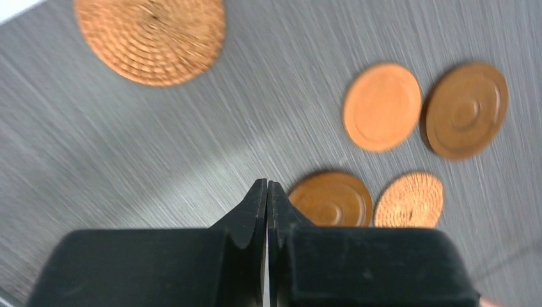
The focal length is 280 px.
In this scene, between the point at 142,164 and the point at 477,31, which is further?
the point at 477,31

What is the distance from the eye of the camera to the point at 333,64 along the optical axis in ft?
0.860

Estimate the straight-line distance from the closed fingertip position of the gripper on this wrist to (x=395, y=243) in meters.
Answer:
0.118

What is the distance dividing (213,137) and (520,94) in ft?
1.207

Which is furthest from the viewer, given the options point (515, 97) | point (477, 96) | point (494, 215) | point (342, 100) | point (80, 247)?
point (494, 215)

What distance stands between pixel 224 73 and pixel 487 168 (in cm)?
35.1

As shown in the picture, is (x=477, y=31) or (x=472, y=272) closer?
(x=477, y=31)

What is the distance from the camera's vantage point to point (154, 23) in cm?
21.2

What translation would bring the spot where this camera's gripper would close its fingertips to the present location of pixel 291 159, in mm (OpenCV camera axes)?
(24, -13, 130)

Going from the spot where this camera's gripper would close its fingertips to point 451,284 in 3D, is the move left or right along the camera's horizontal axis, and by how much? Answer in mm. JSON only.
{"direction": "right", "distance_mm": 23}

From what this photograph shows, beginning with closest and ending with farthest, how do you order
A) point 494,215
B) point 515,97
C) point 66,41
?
point 66,41 → point 515,97 → point 494,215

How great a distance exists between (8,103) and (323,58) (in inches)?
10.22

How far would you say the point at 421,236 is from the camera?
0.034 meters

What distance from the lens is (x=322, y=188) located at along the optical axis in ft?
0.947

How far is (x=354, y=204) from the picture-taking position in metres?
0.304

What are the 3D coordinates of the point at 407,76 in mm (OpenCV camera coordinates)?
(138, -79, 278)

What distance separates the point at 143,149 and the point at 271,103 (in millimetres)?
122

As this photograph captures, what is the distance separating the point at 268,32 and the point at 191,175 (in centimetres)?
14.7

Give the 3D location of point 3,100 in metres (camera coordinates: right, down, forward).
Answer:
(-0.202, -0.040, 0.207)

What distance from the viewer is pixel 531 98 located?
1.106ft

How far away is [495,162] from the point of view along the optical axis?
353mm

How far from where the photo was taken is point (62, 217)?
9.49 inches

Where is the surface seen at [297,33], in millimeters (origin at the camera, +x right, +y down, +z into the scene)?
(24, -108, 246)

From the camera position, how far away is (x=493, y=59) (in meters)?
0.306

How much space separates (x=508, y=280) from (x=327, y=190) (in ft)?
1.250

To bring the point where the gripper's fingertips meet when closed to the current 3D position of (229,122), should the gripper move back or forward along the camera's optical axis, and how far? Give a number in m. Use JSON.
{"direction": "forward", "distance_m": 0.105}
